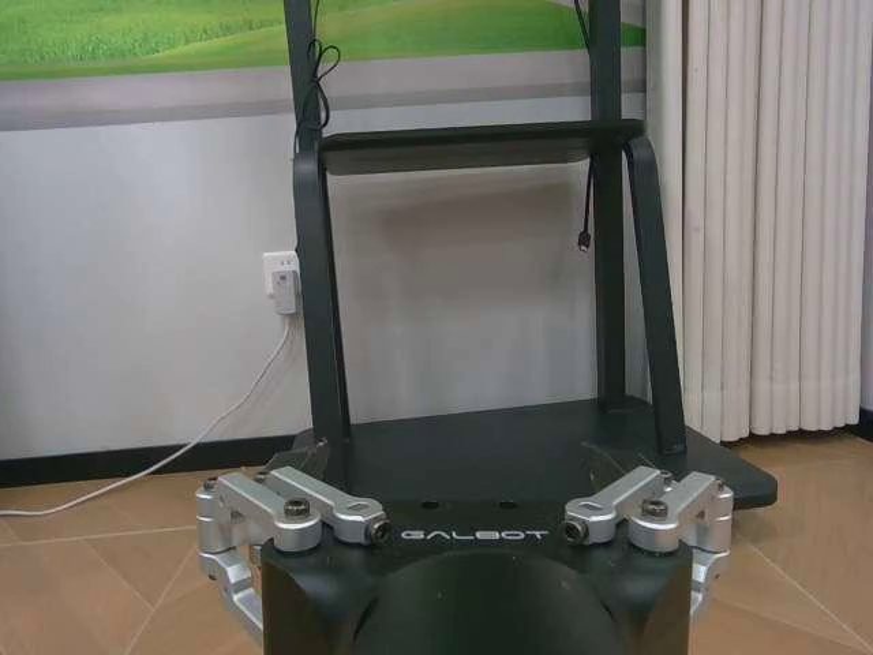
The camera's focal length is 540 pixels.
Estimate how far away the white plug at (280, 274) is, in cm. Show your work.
Real span ≈ 12.4 cm
Edge pixels: (280, 251), (280, 314)
Span in the image = 314 − 251 = 63 px
Distance = focal length × real span / span in the image = 540 × 12.4 / 63 = 106.3 cm
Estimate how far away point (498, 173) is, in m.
1.051
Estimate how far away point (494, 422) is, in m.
1.017
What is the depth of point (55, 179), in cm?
99.7
